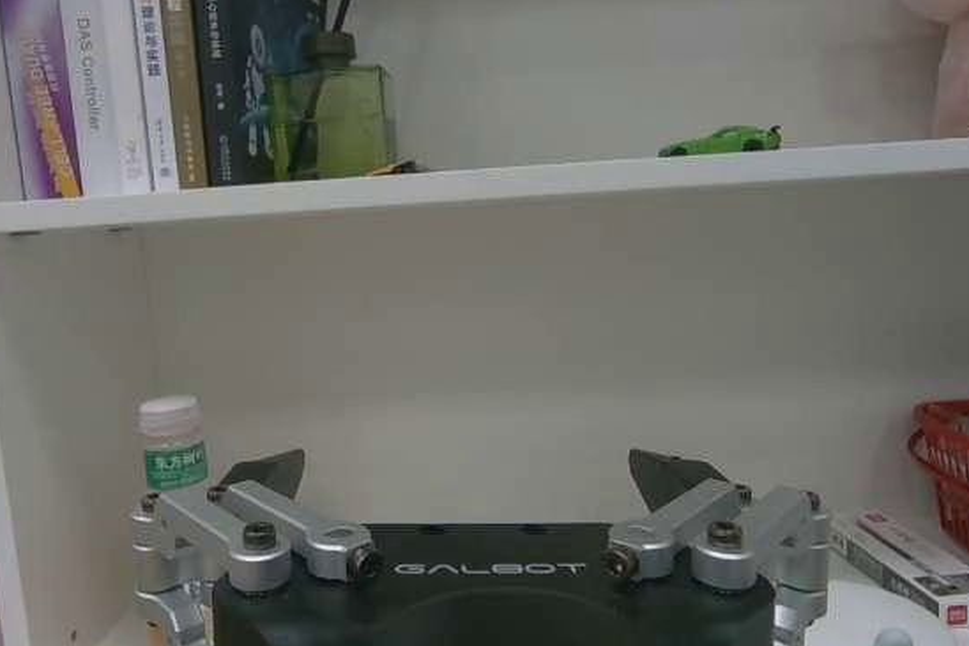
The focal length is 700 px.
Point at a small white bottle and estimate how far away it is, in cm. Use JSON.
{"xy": [168, 422], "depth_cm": 47.2}
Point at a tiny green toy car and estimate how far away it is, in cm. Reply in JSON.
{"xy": [734, 138], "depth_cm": 48.6}
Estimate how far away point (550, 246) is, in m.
0.657
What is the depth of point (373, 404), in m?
0.683
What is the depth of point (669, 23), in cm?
62.9
